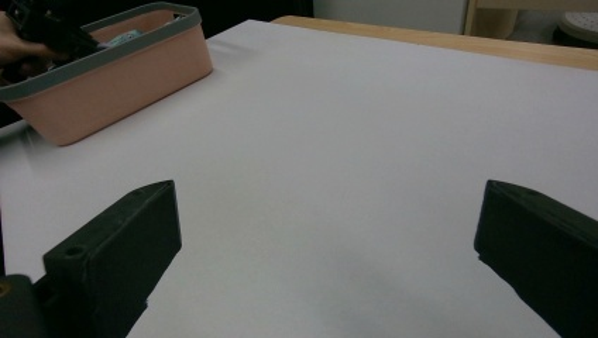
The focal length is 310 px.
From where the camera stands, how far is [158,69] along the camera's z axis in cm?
41.3

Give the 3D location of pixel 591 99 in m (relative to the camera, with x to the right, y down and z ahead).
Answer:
(0.256, -0.062, 0.266)

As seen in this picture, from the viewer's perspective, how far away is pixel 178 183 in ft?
0.95

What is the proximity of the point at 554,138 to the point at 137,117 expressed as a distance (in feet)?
1.49

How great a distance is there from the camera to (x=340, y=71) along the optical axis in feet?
1.31

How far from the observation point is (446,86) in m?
0.32

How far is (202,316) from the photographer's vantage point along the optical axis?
18.8cm

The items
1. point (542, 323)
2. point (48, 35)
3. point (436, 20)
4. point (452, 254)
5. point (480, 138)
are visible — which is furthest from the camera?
point (436, 20)

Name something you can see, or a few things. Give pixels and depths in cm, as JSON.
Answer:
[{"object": "basket", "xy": [105, 78], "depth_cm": 37.4}]

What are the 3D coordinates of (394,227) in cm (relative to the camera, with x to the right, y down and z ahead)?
(6.6, 3.9, 20.9)

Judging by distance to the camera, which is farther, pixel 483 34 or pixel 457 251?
pixel 483 34

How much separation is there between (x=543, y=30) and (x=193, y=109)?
1.98m

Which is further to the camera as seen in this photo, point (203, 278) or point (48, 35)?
point (48, 35)

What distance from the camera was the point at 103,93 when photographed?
1.252 ft

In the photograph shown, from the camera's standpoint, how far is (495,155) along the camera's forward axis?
0.785ft

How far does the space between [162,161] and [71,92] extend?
15.4 cm

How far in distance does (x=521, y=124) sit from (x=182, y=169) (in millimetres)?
312

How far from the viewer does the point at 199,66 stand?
44.9cm
